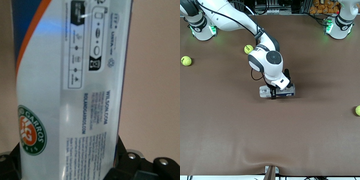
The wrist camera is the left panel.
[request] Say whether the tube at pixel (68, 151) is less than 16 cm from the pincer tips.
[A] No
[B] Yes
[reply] [B] Yes
